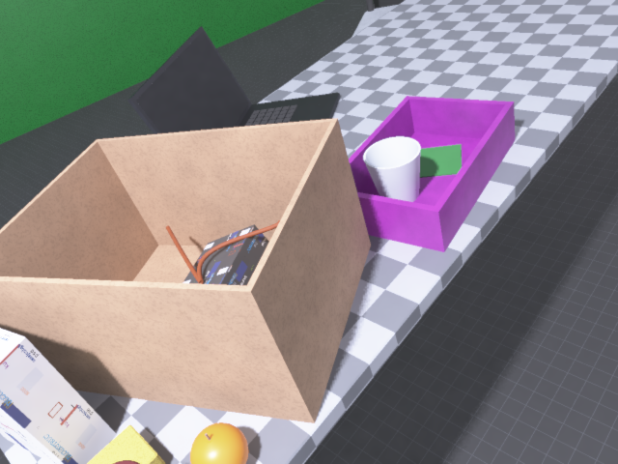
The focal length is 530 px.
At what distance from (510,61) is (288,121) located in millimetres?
503

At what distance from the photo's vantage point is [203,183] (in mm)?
820

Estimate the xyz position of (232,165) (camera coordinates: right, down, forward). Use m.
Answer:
(-0.112, -0.097, 0.778)

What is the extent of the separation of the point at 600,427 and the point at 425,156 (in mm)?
762

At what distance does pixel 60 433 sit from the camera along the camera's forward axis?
60.0cm

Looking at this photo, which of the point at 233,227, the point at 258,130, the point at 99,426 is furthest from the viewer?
the point at 233,227

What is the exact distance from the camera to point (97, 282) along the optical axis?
543mm

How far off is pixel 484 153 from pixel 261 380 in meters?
0.486

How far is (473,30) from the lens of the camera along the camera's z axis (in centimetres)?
132.5

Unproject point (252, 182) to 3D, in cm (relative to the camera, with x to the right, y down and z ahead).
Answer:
(-8.4, -7.4, 78.8)

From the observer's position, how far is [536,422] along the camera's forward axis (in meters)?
1.221

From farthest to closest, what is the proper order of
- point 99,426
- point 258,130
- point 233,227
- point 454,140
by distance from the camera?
point 454,140 > point 233,227 > point 258,130 > point 99,426

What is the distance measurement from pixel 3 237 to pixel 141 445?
31.6cm

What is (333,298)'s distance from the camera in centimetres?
66.1

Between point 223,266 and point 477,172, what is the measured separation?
15.90 inches

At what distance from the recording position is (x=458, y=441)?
1239mm

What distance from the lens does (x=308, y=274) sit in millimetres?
589

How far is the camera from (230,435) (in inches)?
22.16

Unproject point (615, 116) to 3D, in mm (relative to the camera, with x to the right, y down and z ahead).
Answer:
(1198, -451, 2039)

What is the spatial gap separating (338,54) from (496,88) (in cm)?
51.1

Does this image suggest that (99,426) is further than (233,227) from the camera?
No

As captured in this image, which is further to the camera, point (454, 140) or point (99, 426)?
point (454, 140)
